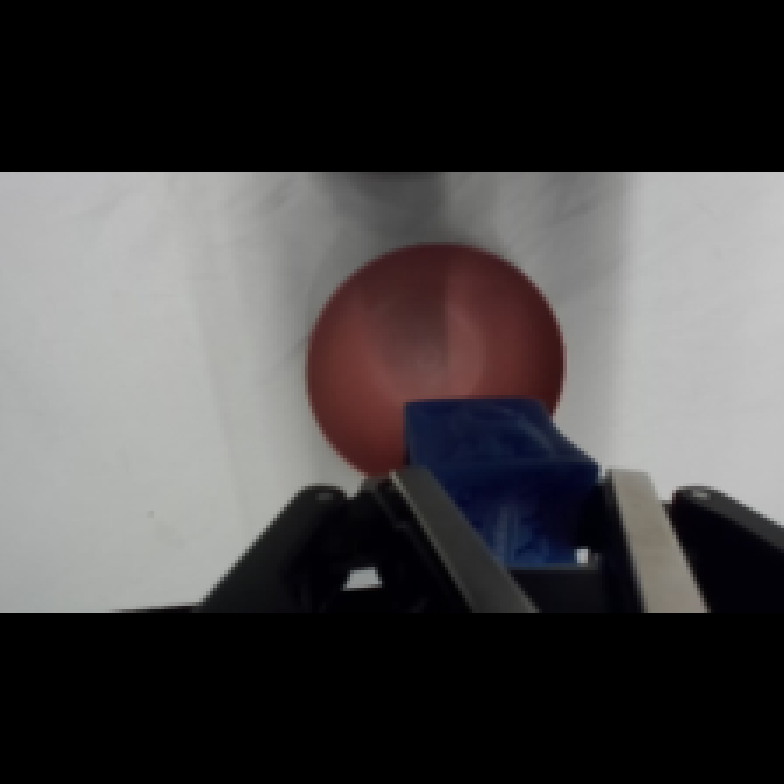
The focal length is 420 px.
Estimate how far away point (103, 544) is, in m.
0.389
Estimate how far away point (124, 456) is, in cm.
36.3
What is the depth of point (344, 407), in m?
0.319
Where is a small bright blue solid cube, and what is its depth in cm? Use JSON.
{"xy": [523, 484], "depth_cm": 12.0}
